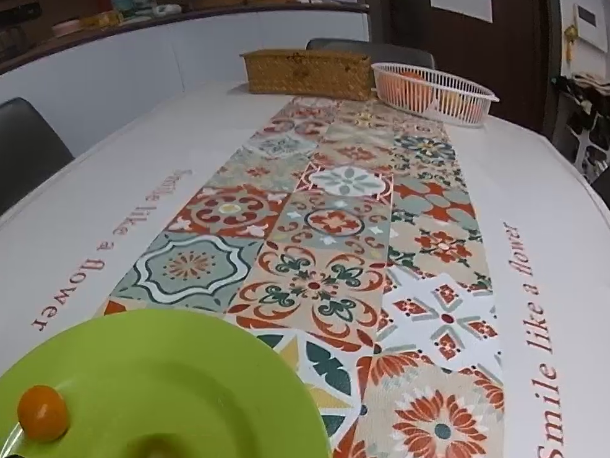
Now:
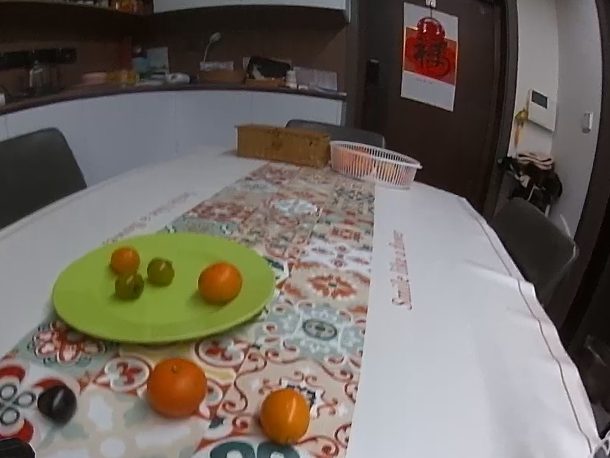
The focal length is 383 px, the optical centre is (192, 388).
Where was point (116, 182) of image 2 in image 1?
[84, 163]
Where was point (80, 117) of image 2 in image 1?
[53, 76]
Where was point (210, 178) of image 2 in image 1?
[213, 137]
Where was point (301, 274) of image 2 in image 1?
[385, 401]
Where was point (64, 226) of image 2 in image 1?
out of view
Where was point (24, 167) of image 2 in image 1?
out of view
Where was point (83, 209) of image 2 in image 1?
[29, 229]
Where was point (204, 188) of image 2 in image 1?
[204, 158]
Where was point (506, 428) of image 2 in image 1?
out of view
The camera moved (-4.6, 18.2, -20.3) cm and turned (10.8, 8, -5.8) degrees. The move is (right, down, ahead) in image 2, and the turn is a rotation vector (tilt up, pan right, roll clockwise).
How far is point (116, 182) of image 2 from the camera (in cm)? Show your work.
In image 1: (84, 163)
Lens distortion: too large to triangulate
Estimated depth: about 75.0 cm
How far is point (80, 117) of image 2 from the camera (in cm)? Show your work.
In image 1: (53, 76)
Lens distortion: too large to triangulate
Estimated depth: about 114.7 cm
